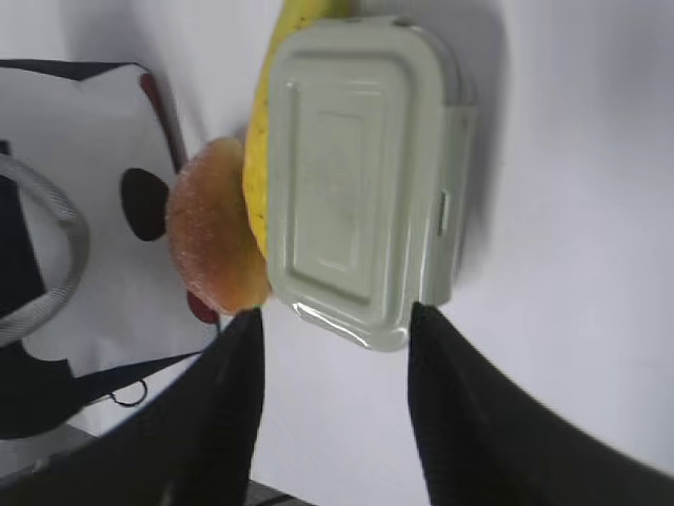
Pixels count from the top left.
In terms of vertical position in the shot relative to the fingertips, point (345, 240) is further up.
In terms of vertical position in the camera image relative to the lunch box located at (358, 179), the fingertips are further down.
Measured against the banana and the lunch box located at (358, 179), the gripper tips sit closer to the lunch box.
